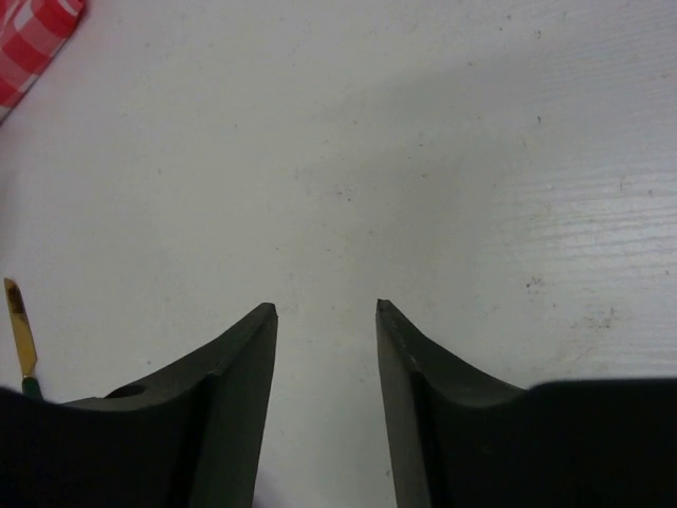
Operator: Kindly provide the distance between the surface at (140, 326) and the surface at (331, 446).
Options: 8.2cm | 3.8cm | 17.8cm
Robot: 17.8cm
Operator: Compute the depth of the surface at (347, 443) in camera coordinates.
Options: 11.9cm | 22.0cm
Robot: 22.0cm
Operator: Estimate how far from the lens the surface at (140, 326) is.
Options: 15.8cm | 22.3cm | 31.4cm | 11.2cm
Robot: 31.4cm
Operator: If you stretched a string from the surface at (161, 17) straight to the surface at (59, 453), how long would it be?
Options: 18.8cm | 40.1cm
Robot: 40.1cm
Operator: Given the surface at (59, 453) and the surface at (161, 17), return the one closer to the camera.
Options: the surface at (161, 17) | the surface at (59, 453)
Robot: the surface at (59, 453)
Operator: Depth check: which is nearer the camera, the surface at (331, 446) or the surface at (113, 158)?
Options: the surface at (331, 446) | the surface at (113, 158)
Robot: the surface at (331, 446)
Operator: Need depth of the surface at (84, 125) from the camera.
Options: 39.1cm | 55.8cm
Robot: 39.1cm
